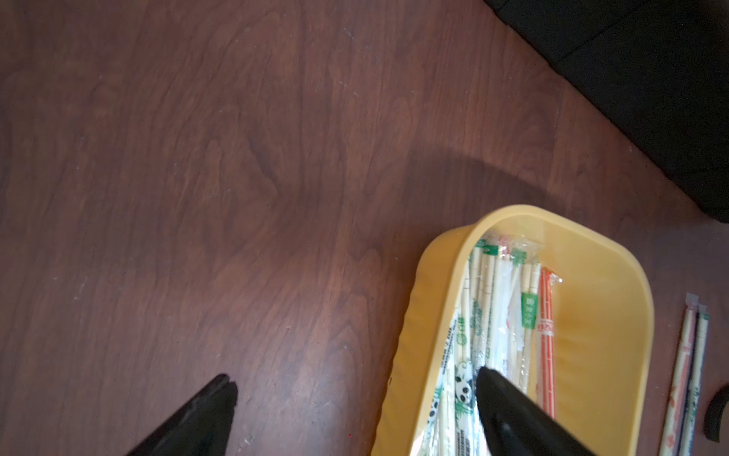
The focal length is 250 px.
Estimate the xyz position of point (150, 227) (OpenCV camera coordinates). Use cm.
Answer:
(-12.6, -0.2, 15.3)

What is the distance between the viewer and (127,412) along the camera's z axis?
0.148m

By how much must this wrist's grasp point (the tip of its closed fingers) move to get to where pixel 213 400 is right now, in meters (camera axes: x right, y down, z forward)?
(-0.042, -0.005, -0.022)

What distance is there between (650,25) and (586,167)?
106 millimetres

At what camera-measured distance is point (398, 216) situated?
0.640 ft

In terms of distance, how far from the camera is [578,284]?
0.206m

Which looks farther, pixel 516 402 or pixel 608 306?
pixel 608 306

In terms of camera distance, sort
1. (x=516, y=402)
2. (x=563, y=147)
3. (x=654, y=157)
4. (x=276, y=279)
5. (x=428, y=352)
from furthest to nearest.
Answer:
(x=654, y=157), (x=563, y=147), (x=276, y=279), (x=428, y=352), (x=516, y=402)

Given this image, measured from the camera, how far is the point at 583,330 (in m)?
0.206

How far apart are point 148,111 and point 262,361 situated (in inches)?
6.37

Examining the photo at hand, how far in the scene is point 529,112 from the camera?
0.758 ft

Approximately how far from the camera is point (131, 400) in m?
0.148

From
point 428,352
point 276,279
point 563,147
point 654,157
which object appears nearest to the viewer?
point 428,352

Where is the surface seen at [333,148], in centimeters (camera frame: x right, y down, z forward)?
(-1.9, -5.5, 18.4)

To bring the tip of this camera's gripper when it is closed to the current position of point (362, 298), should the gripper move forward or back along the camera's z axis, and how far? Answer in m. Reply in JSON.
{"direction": "forward", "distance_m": 0.091}

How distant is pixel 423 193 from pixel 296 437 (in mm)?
186

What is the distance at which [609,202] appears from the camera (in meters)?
0.255

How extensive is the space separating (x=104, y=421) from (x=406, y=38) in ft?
1.012

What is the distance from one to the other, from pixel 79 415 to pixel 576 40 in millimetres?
413

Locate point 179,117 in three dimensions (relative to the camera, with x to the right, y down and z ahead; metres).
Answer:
(-0.113, -0.066, 0.159)

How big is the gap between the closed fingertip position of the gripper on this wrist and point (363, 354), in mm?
96

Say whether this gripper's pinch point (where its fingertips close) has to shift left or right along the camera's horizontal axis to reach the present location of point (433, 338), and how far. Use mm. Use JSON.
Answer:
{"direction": "right", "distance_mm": 41}

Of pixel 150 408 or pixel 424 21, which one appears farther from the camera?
pixel 424 21

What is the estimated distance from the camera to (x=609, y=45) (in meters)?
0.196

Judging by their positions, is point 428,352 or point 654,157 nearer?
point 428,352

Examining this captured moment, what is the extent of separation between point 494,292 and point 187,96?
0.243 metres

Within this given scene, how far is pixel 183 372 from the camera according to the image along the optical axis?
0.156 metres
